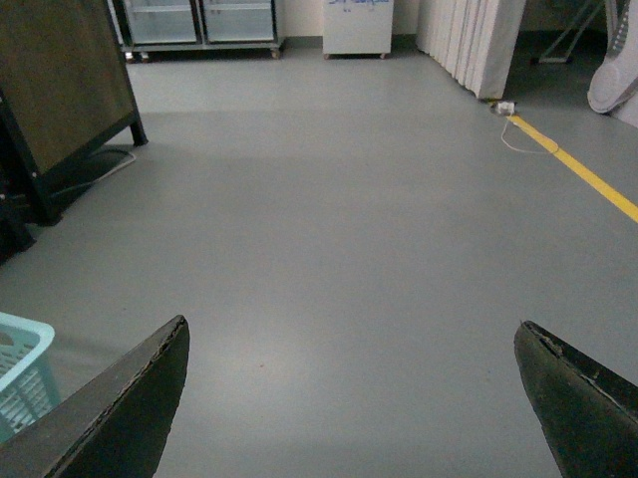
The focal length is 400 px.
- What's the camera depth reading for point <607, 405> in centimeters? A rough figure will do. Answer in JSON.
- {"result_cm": 7}
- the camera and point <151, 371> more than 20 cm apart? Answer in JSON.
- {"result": false}
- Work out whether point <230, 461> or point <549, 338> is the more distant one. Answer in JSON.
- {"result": "point <230, 461>"}
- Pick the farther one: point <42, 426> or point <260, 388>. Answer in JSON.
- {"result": "point <260, 388>"}
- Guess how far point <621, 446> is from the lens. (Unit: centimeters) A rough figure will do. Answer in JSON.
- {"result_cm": 7}
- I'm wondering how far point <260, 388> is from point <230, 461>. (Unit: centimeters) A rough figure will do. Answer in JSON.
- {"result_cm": 13}
